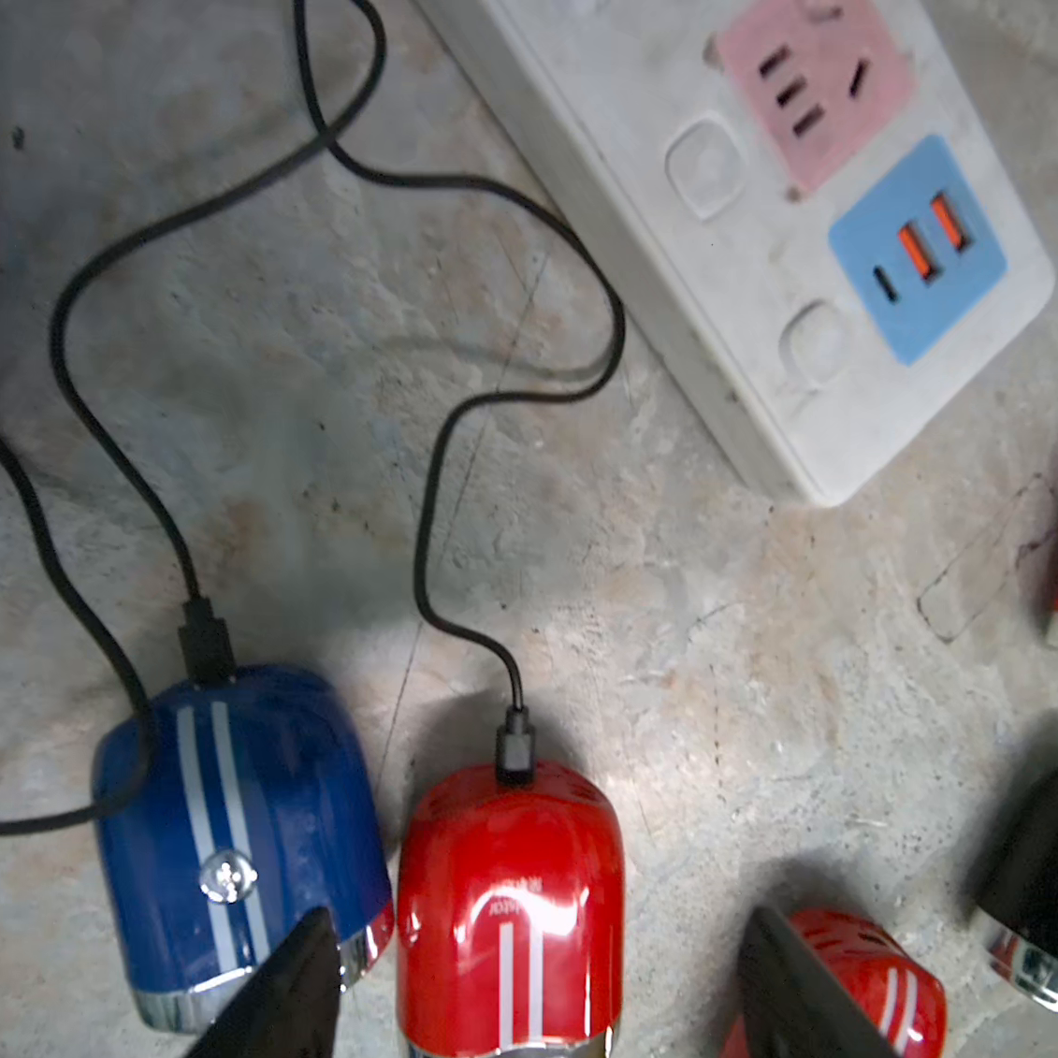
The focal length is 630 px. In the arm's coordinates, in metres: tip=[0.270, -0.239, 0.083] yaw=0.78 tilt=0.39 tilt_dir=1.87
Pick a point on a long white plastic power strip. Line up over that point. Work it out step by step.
Long white plastic power strip: pixel (742, 262)
Spot straight below the gripper: (496, 770)
Gap right in the picture: about 0.052 m
Gap up in the picture: about 0.106 m
Picture right, in the arm's axes = (cos(yaw), sin(yaw)) = (cos(0.78), sin(0.78)) = (0.711, 0.703)
Picture up, in the arm's axes = (-sin(yaw), cos(yaw)) = (-0.703, 0.711)
Move = gap right * picture right + gap up * picture up = 0.052 * (0.711, 0.703) + 0.106 * (-0.703, 0.711) = (-0.038, 0.112) m
Target = tip + move = (0.270, -0.239) + (-0.038, 0.112) = (0.232, -0.127) m
Length of the move = sqrt((-0.038)^2 + 0.112^2) = 0.118 m
Lined up already (within 0.02 m)? 0.118 >= 0.02, so no
